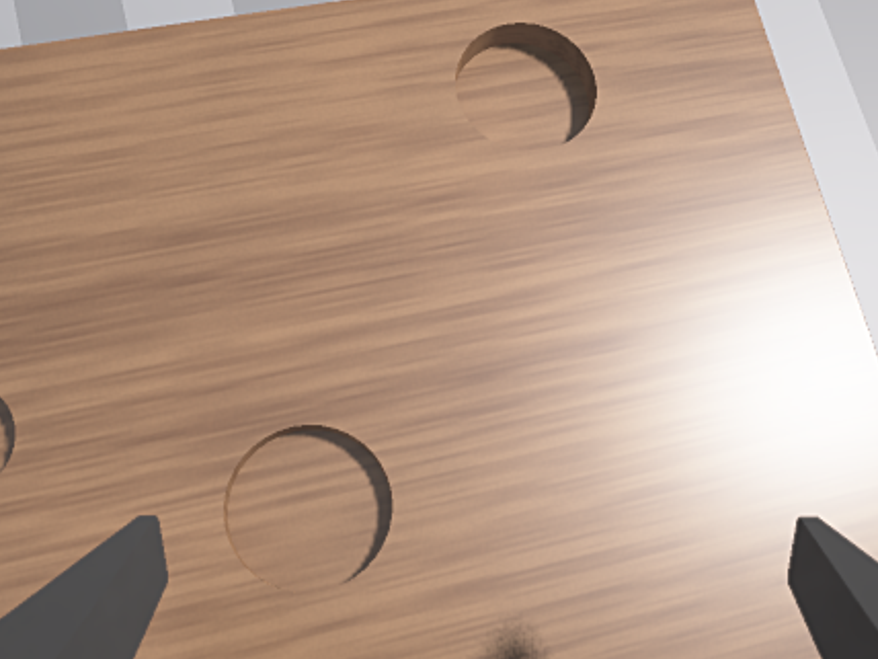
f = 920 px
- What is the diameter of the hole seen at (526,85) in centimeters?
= 3
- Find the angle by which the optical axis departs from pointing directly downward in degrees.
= 17
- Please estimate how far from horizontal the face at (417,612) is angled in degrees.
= 0
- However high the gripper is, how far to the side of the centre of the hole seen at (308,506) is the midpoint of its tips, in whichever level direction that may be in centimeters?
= 3
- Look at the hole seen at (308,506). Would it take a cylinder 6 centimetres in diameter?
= No.
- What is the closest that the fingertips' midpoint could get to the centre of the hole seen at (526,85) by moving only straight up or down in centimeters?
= 10
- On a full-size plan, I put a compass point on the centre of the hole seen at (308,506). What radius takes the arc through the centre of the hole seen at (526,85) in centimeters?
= 10
